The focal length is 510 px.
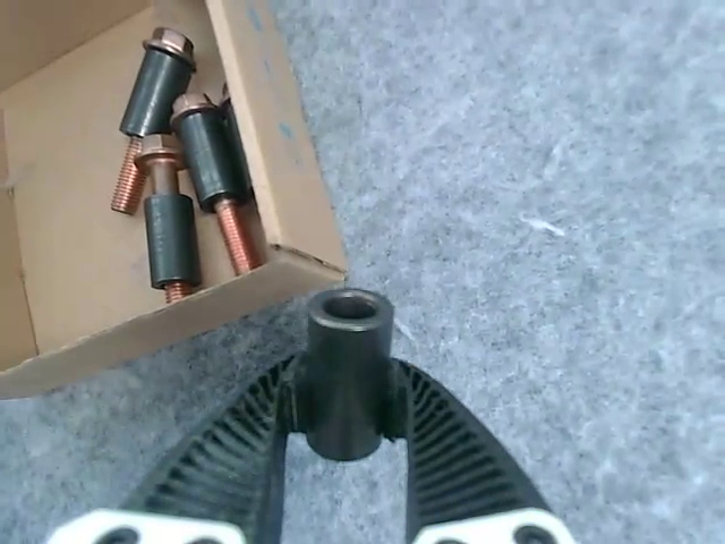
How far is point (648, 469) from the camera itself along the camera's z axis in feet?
0.484

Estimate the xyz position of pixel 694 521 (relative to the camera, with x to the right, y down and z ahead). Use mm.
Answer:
(89, 70, 142)

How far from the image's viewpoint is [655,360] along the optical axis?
0.151 meters

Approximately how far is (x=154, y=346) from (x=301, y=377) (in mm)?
101

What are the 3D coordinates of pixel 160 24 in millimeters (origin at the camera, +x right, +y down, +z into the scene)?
(-94, -108, 223)

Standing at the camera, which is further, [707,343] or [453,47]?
[453,47]

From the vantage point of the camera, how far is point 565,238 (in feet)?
0.533

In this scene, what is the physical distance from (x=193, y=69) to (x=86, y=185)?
0.229 ft

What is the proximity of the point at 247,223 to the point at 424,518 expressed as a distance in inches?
5.36

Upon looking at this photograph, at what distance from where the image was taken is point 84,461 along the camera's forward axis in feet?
0.682

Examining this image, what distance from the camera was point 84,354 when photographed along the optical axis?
0.170 metres

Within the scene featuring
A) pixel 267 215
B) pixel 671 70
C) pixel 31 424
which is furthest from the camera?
pixel 31 424

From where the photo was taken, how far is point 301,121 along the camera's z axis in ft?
0.616

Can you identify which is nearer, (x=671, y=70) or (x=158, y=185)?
(x=671, y=70)

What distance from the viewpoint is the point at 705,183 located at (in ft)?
0.500

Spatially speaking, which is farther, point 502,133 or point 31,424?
point 31,424

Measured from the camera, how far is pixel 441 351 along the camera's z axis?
17.0cm

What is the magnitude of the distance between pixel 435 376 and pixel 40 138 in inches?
8.25

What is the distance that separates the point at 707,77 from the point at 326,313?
137 mm

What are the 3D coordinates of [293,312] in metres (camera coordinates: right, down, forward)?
(-0.030, 0.015, 0.188)

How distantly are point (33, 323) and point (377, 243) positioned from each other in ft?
0.517

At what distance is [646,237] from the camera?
156 mm

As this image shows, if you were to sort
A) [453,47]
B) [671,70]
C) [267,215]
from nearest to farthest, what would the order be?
[267,215] → [671,70] → [453,47]
